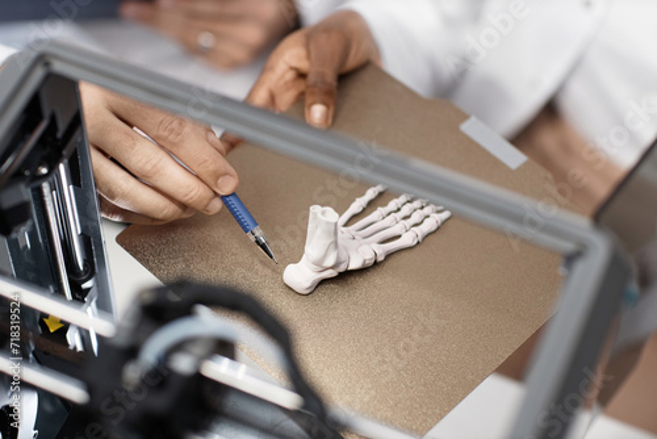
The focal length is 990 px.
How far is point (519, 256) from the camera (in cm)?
59.1
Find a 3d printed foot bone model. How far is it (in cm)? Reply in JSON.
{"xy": [360, 237], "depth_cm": 57.1}
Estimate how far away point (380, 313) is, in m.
0.550
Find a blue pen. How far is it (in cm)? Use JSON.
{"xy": [247, 224], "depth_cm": 57.7}
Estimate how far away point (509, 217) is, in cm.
39.1
